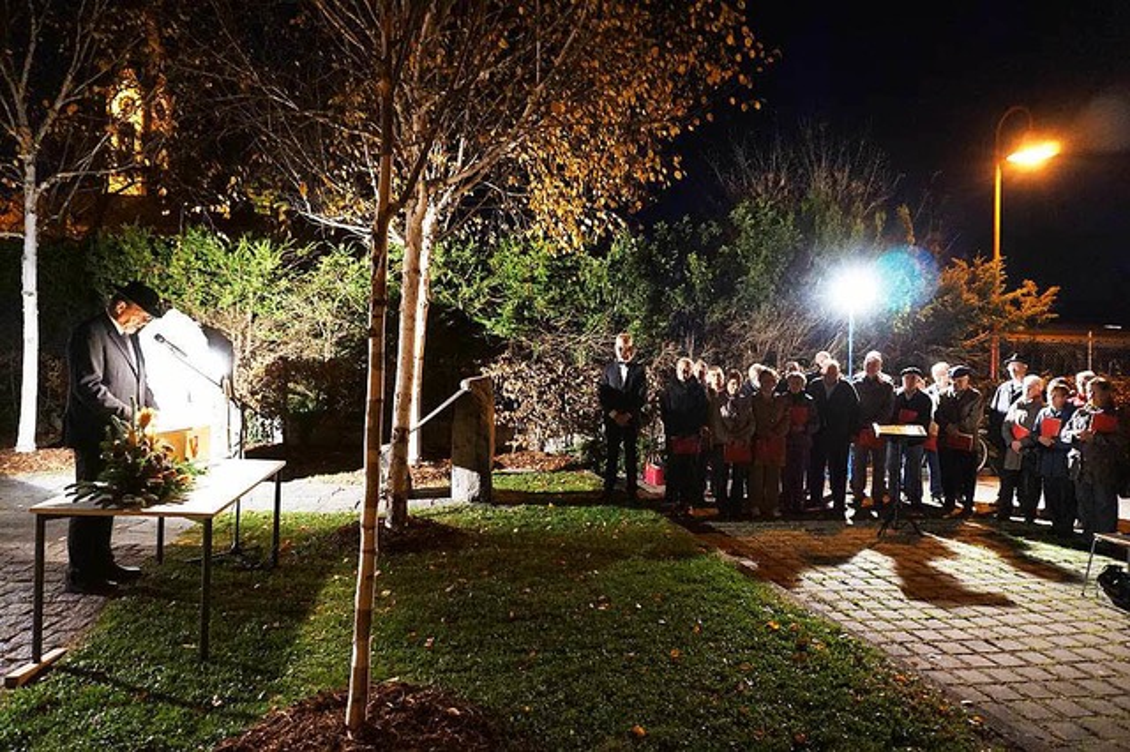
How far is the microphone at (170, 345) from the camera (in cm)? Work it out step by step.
Edges: (155, 333), (184, 357)
Real span parallel to the image plane: about 32.1 cm
Apparent span = sqrt((184 - 155)^2 + (357 - 333)^2) = 38 px
Focal length: about 800 px
Depth = focal length * real span / apparent span = 800 * 32.1 / 38 = 675.8 cm
